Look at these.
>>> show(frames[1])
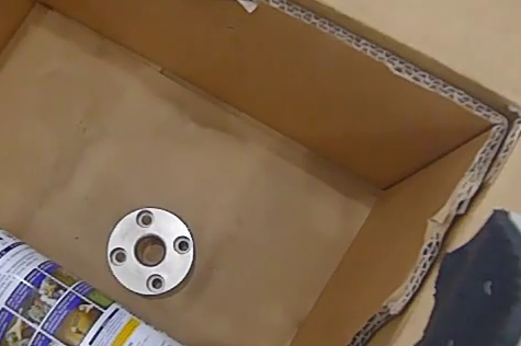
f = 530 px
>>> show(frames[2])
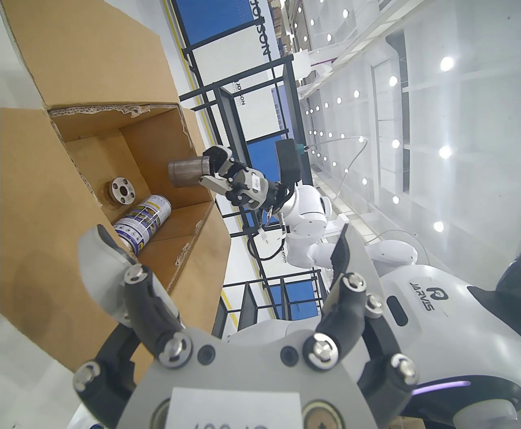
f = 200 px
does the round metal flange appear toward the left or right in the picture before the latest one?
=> left
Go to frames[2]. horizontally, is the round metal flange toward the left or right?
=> left
